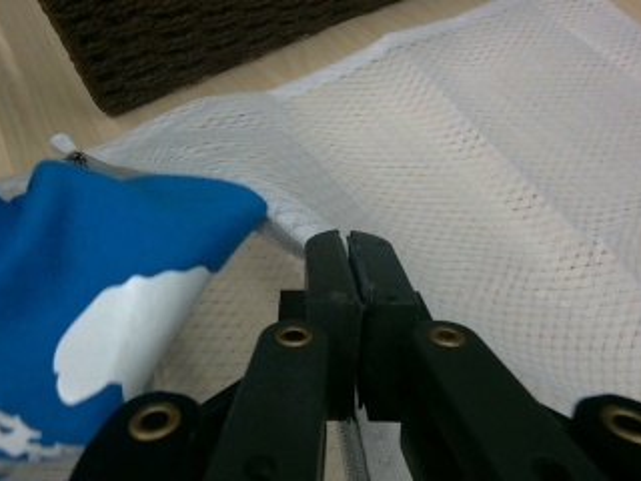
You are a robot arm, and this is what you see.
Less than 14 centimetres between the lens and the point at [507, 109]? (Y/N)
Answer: N.
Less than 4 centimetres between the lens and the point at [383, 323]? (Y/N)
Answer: N.
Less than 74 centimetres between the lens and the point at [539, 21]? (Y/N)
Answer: Y.
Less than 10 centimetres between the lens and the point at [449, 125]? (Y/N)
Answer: N.
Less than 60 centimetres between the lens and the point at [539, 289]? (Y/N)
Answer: Y.
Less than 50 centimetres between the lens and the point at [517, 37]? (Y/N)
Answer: Y.
